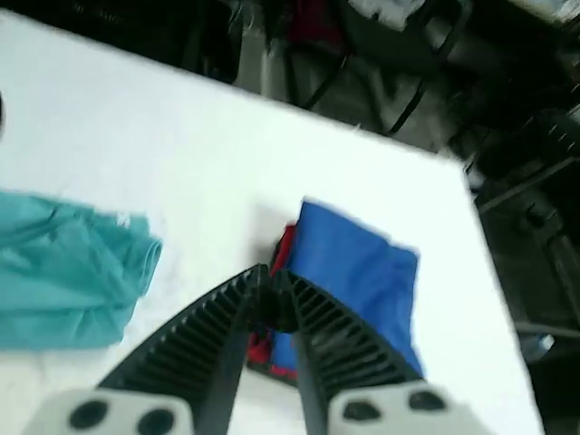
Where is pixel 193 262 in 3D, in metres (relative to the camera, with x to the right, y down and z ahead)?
(-0.104, 0.044, 0.403)

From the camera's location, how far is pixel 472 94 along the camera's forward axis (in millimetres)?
2189

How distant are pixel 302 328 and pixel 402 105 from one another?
208.7cm

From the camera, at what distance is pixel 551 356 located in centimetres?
168.1

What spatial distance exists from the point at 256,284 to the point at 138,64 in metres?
0.476

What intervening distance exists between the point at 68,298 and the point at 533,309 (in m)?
1.891

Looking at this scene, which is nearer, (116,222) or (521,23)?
(116,222)

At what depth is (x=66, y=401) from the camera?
0.072 metres

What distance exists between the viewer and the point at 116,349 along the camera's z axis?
1.106 ft

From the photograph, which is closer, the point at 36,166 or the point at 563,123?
the point at 36,166

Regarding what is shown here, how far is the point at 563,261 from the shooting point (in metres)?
2.032

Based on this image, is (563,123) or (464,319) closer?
(464,319)

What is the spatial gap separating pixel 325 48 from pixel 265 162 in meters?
1.581

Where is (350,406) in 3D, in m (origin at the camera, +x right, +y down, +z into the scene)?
(0.009, 0.035, 0.075)

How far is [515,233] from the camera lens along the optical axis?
1987 mm

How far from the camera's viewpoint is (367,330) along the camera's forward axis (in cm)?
9.9

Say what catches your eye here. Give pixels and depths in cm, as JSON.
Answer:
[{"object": "folded blue shirt", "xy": [358, 273], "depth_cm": 41.4}, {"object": "red shirt", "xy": [283, 249], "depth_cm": 42.1}]

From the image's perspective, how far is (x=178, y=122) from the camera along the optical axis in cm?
48.6
